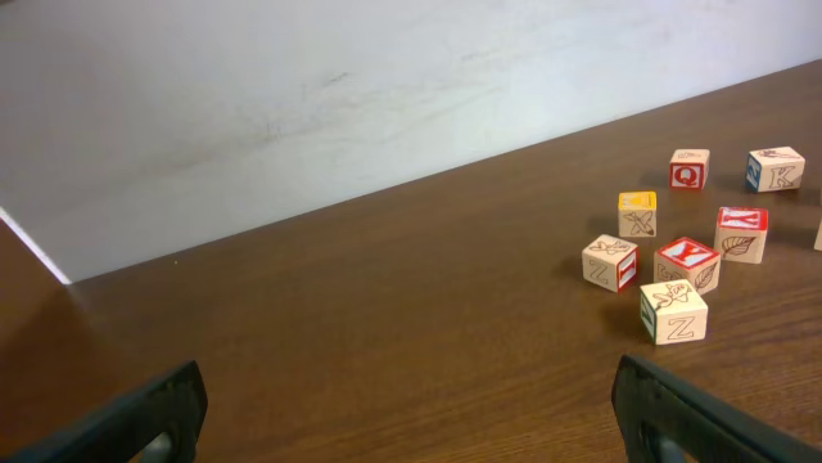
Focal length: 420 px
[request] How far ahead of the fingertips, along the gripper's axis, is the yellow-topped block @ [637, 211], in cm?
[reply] 27 cm
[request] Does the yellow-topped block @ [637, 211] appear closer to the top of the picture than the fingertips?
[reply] yes
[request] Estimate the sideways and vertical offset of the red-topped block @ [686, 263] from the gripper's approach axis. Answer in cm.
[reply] right 20 cm, down 8 cm
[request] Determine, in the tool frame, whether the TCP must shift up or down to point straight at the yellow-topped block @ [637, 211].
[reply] down
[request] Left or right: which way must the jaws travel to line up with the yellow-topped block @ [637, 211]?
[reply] right
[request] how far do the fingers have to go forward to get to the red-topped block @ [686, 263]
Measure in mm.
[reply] 188 mm
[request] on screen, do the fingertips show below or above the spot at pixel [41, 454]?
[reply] above
